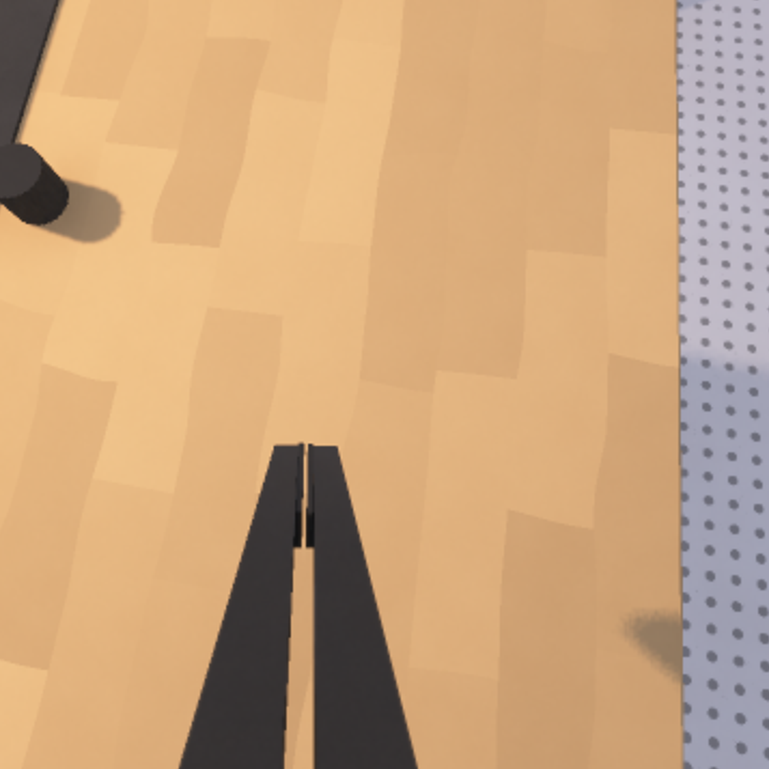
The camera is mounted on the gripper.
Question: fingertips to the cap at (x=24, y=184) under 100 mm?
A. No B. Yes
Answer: A

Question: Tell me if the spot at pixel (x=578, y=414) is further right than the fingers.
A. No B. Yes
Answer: B

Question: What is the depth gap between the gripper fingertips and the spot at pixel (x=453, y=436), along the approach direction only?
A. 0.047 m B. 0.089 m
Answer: B

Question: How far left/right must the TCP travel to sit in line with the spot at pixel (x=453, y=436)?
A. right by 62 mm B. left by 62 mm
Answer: A

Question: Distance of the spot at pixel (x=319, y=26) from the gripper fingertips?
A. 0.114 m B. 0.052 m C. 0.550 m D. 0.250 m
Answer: D

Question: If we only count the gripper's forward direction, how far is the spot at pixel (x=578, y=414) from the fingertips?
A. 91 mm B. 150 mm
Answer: A

